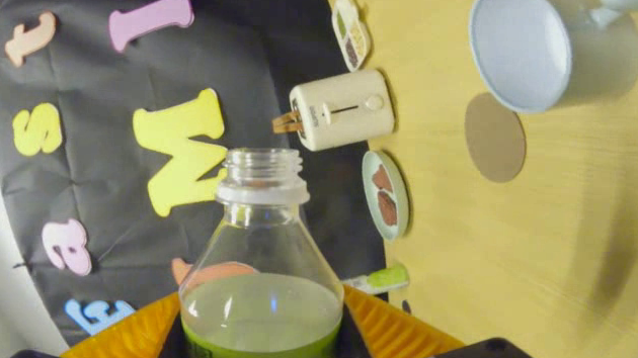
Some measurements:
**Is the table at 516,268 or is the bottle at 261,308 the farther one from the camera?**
the table

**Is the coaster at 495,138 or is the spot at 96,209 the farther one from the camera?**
the spot at 96,209

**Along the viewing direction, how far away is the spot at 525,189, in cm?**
about 30.8 cm

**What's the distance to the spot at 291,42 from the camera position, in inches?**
about 31.7 in

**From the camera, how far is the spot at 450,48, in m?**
about 0.392 m

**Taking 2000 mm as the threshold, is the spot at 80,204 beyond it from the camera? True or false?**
false

